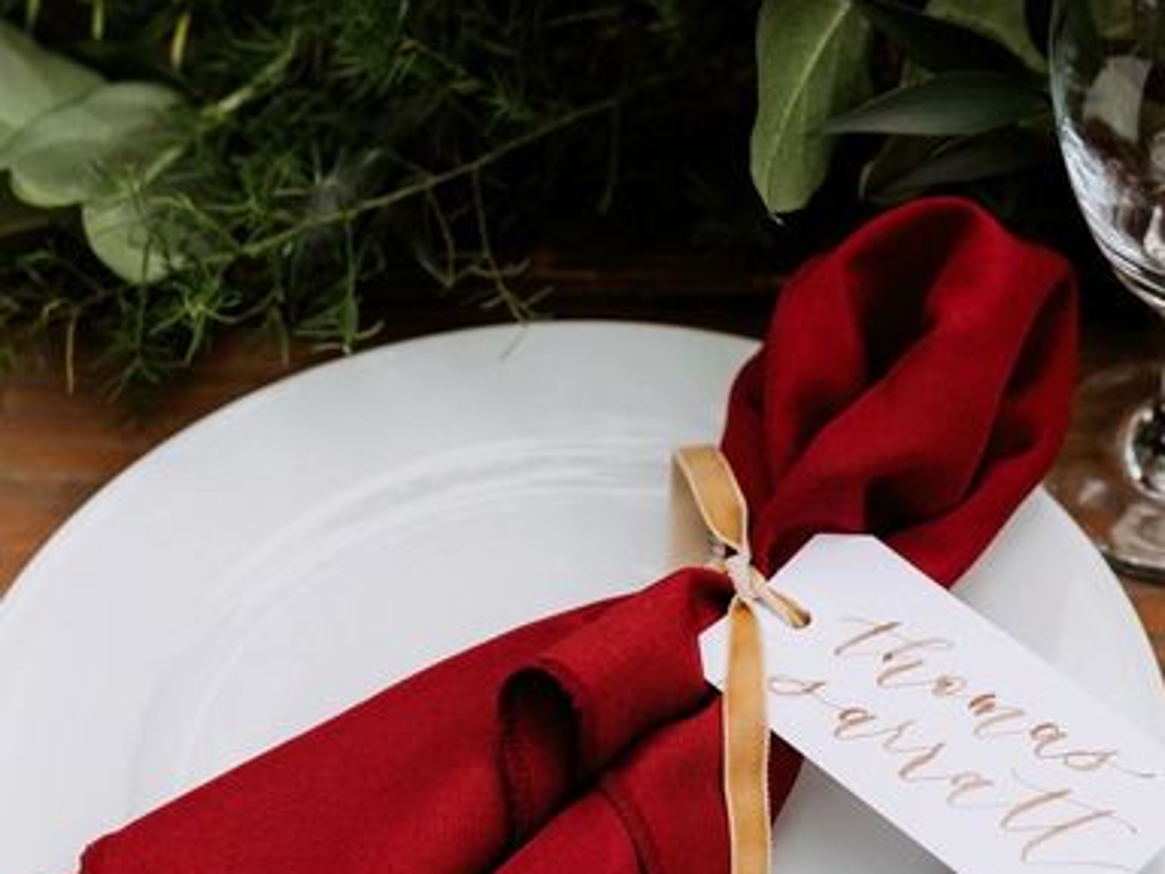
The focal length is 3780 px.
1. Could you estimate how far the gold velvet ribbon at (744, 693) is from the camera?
About 86.6cm
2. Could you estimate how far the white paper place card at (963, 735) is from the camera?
About 86.6cm
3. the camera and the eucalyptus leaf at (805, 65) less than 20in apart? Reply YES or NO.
NO
